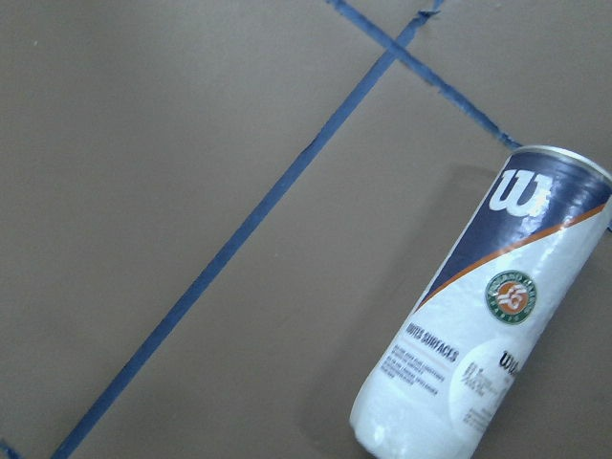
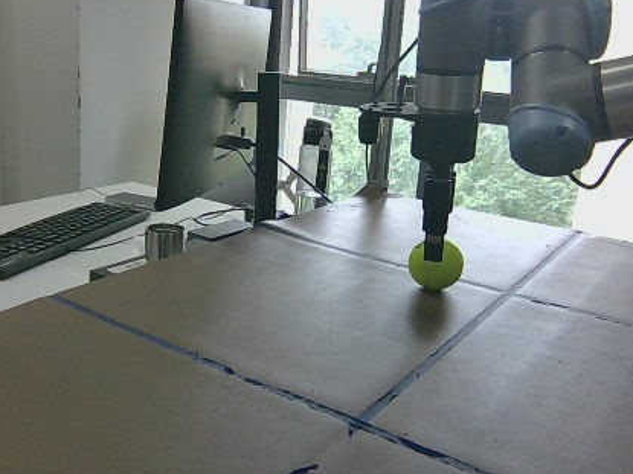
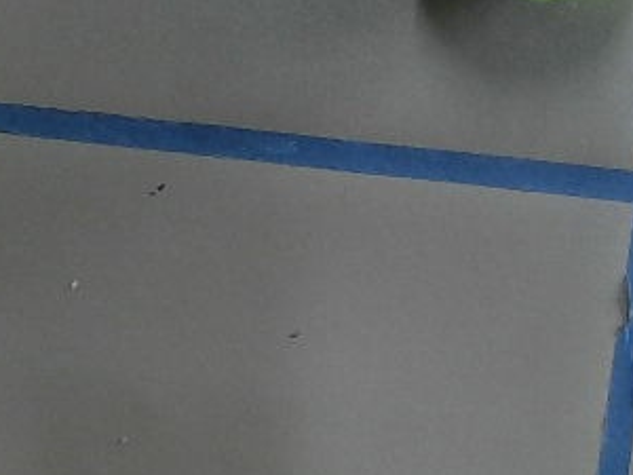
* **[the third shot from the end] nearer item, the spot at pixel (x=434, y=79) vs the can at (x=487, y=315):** the can at (x=487, y=315)
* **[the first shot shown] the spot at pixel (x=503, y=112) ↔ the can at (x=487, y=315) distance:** 170 mm
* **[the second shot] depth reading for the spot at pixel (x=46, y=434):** 535 mm
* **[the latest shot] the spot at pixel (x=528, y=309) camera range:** 316 mm
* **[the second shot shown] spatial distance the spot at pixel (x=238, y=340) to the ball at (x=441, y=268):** 292 mm
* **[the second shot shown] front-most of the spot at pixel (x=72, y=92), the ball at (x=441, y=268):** the ball at (x=441, y=268)
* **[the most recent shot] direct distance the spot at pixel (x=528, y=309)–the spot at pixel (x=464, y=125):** 63 mm
